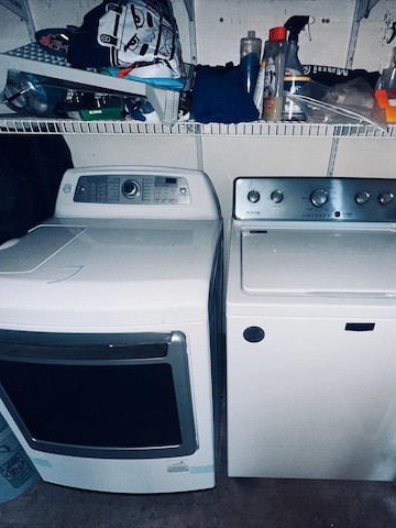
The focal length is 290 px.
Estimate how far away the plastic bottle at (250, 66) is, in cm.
113.9
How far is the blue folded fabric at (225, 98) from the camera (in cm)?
102.1
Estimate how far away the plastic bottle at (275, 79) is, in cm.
104.9
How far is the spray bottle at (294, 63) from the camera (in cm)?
108.2
